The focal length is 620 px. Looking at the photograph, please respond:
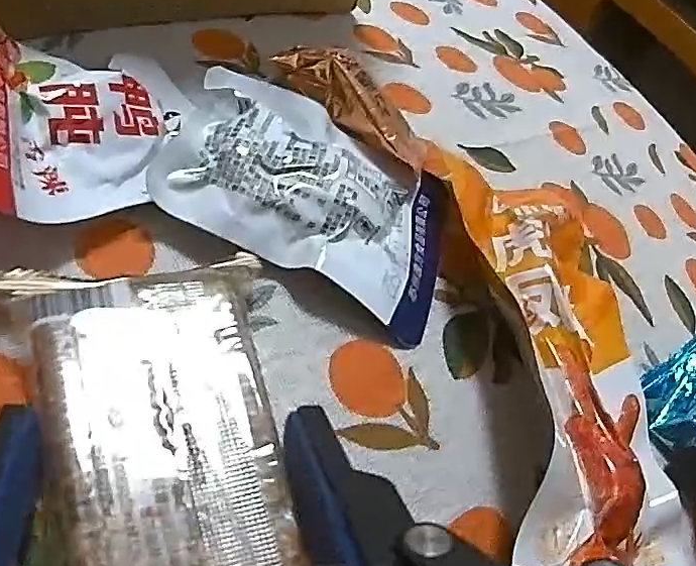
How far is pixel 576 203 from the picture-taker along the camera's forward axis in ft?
0.766

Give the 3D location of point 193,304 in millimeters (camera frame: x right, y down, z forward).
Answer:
(-32, 5, 127)

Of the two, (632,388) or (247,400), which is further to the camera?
(632,388)

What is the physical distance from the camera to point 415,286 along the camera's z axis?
0.170m

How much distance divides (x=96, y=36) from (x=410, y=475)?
180 millimetres

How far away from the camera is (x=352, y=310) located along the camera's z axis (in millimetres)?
164

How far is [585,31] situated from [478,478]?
1.336 m

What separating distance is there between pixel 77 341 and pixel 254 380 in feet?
0.119

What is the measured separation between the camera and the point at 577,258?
20.6cm

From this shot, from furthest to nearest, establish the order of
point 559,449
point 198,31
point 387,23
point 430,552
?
point 387,23
point 198,31
point 559,449
point 430,552

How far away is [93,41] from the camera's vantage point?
0.648 ft

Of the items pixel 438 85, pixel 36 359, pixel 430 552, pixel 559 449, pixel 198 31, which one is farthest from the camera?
pixel 438 85

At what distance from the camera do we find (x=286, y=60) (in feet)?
0.648

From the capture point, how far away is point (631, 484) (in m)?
0.138

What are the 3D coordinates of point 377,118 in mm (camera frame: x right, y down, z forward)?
(11, -52, 196)

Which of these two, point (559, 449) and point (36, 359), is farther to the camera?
point (559, 449)

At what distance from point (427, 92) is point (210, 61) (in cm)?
8.9

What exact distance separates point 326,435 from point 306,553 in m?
0.022

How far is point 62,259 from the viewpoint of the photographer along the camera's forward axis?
0.465 feet

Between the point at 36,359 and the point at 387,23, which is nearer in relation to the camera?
the point at 36,359

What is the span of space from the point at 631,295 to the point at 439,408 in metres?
0.104

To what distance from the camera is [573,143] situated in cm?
26.2

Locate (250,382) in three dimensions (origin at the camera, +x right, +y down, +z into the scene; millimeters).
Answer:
(-19, 20, 121)
